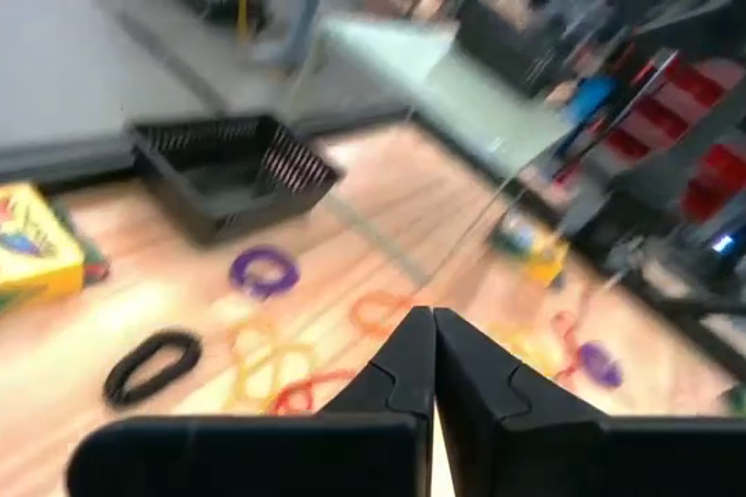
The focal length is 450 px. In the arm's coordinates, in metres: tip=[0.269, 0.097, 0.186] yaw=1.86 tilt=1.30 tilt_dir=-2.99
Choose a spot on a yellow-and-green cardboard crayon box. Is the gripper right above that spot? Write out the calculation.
Yellow-and-green cardboard crayon box: pixel (15, 255)
Going straight down, the gripper lands: below the picture
Gap right in the picture ≈ -0.169 m
Gap up in the picture ≈ 0.121 m
Picture right, in the arm's axes = (cos(yaw), sin(yaw)) = (cos(1.86), sin(1.86)) = (-0.285, 0.958)
Picture up, in the arm's axes = (-sin(yaw), cos(yaw)) = (-0.958, -0.285)
Move = gap right × picture right + gap up × picture up = -0.169 × (-0.285, 0.958) + 0.121 × (-0.958, -0.285) = (-0.068, -0.196) m
New position = tip + move = (0.269, 0.097) + (-0.068, -0.196) = (0.201, -0.099) m
Distance to move = √((-0.068)² + (-0.196)²) = 0.207 m
Lined up (within 0.02 m)? 0.207 ≥ 0.02, so no
